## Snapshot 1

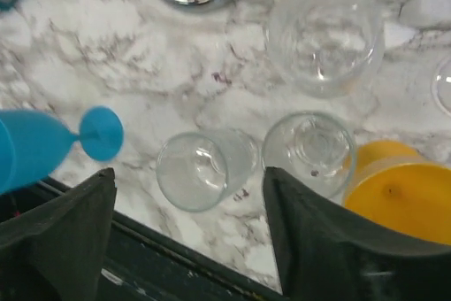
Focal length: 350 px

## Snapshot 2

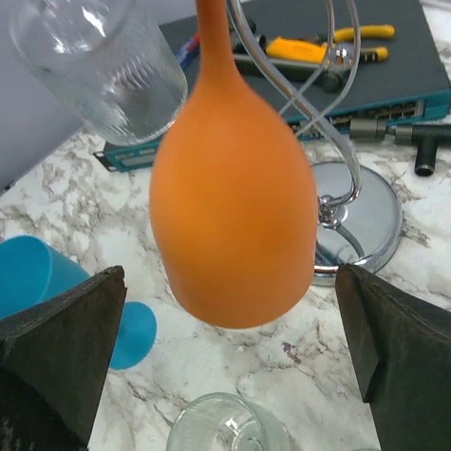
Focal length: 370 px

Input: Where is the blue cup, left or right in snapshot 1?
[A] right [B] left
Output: [B] left
